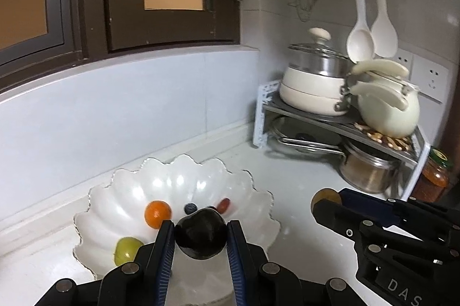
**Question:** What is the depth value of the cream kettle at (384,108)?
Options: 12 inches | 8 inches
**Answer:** 12 inches

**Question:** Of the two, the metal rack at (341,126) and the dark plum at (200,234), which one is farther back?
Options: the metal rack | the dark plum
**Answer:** the metal rack

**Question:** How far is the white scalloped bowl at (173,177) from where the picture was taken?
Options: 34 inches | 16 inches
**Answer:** 16 inches

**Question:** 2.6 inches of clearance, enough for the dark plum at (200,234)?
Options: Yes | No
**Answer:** Yes

